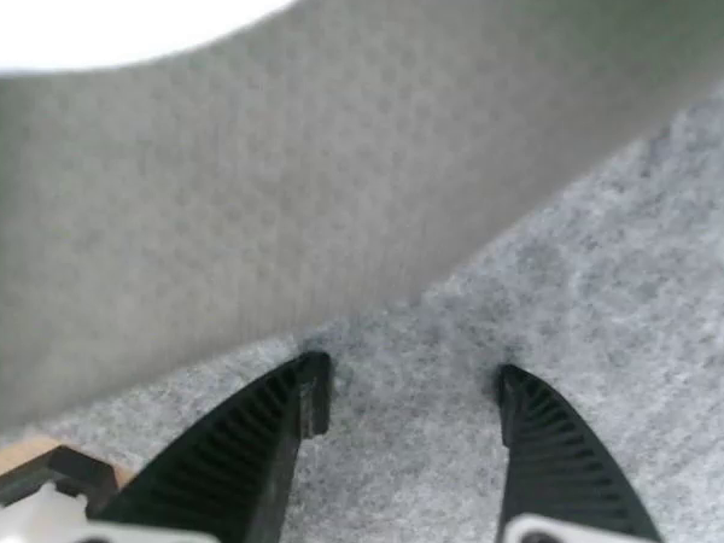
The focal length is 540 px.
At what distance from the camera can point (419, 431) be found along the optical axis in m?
0.12

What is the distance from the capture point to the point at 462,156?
0.10 meters

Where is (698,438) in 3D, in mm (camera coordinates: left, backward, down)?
(-76, -122, 38)

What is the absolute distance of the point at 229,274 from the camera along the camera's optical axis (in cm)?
10.7

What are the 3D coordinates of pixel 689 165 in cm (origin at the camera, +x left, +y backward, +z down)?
(-5.8, -9.5, -1.9)

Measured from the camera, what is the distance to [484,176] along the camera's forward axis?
0.10m

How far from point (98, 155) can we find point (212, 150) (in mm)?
20

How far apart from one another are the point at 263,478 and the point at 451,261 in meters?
0.05

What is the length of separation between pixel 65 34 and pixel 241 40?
2.8 centimetres

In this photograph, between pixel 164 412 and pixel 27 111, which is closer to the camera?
pixel 27 111

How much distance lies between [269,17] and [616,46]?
56mm

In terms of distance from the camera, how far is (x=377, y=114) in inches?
3.66

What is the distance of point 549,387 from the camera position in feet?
0.35

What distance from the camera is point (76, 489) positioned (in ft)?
0.41

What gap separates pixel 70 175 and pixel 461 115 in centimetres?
7.0

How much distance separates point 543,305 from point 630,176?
29 millimetres

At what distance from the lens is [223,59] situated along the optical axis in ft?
0.29

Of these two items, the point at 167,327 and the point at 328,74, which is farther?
the point at 167,327

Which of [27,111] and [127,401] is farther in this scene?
[127,401]

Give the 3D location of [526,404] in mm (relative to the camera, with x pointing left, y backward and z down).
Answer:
(-31, -103, 25)

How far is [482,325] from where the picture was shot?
0.11m
